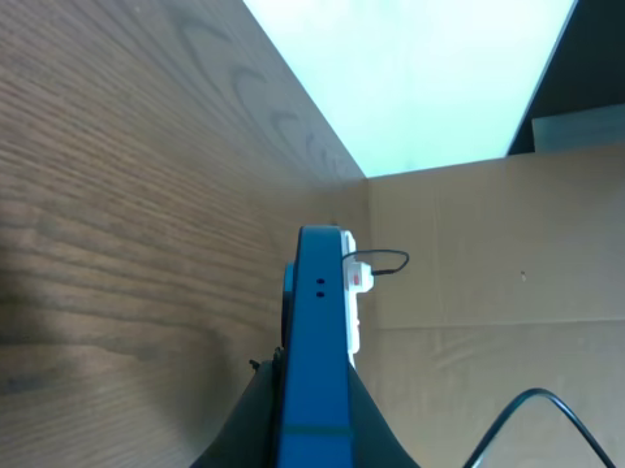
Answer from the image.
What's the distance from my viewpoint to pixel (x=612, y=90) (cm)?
Looks like 94.0 centimetres.
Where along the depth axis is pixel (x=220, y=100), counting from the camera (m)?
Depth: 0.382 metres.
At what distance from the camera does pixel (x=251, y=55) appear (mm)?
461 millimetres from the camera.
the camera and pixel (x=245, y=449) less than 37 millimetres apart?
Nope
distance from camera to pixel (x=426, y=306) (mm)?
It's about 1084 millimetres away.
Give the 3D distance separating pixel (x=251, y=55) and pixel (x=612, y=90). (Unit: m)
About 0.887 metres, straight-line.
